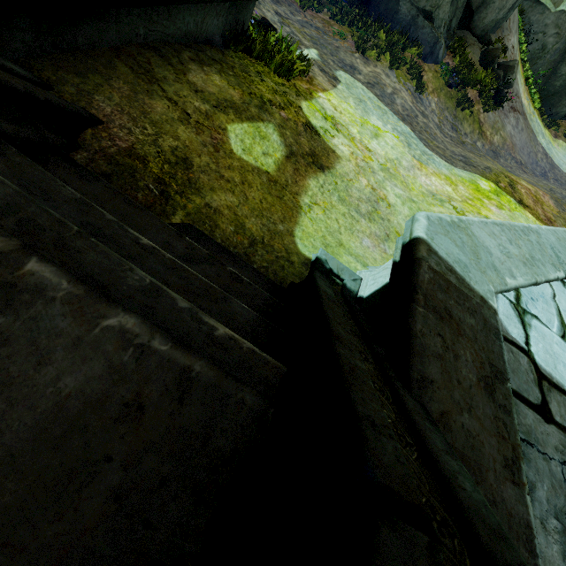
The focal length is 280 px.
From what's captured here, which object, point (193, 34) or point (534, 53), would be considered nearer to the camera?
point (193, 34)

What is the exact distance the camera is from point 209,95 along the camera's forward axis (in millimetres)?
2836

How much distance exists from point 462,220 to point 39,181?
2792mm

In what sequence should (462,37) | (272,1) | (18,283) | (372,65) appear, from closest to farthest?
1. (18,283)
2. (272,1)
3. (372,65)
4. (462,37)

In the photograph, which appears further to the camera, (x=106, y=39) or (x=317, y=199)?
(x=317, y=199)

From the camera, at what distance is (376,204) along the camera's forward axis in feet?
13.0

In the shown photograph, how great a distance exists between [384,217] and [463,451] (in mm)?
3237

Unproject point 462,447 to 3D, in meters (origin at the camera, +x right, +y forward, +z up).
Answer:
(0.73, 1.15, -0.66)

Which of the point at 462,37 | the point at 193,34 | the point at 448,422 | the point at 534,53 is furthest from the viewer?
the point at 534,53

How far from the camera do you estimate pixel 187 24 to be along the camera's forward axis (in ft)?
9.71

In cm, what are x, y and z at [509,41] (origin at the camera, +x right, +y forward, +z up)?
(1116, 1392, 1190)

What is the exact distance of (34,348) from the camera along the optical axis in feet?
2.22

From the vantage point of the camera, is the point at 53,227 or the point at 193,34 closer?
the point at 53,227

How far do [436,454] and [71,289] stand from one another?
3.75ft

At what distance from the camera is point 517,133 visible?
1410 cm

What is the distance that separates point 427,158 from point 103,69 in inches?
262

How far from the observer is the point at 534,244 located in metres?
2.98

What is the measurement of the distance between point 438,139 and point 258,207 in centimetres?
861

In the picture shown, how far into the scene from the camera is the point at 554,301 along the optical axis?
2.56m

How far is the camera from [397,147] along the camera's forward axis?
596 cm

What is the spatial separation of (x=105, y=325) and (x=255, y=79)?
160 inches

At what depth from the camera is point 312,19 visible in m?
8.88

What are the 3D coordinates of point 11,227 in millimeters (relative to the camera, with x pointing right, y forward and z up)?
(-838, 875, 171)
